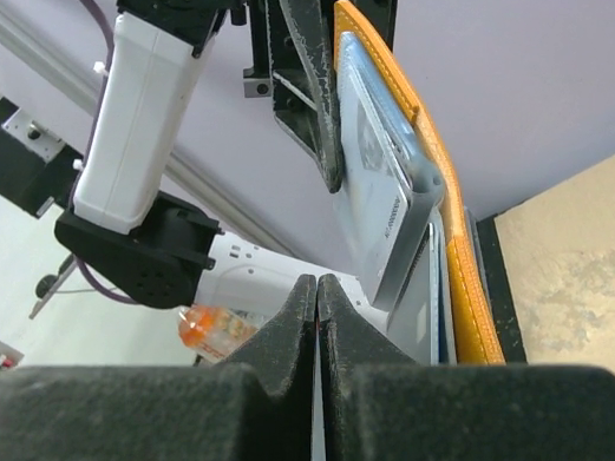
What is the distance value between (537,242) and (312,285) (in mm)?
553

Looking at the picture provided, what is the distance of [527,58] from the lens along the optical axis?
0.568 metres

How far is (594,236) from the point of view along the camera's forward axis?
535 millimetres

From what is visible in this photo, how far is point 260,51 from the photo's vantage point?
0.804 ft

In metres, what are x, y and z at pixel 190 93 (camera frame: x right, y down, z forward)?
(-0.085, -0.100, 0.340)

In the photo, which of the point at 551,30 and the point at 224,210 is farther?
the point at 224,210

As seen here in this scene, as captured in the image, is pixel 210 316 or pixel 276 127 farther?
pixel 210 316

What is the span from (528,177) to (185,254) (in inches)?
20.43

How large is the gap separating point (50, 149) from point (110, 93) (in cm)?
90.3

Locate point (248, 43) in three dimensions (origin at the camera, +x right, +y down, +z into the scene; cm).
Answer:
(-7.8, -24.7, 61.2)

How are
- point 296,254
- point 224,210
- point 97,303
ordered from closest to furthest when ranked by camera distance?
1. point 224,210
2. point 296,254
3. point 97,303

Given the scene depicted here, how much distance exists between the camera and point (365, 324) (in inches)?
3.88

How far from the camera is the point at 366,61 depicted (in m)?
0.156

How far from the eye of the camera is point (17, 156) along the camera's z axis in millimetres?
1076

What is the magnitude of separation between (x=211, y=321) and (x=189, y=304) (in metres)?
0.440

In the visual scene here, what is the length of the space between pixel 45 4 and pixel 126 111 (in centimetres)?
41.6

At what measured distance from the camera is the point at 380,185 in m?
0.145

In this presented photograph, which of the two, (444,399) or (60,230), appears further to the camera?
(60,230)

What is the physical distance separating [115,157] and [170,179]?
38.5 centimetres

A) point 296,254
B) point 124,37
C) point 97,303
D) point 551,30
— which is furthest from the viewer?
point 97,303

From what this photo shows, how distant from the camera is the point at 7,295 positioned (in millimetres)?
2463

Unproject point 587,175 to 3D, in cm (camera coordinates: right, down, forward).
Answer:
(37.2, -7.4, 60.1)

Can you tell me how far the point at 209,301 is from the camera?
0.440 meters
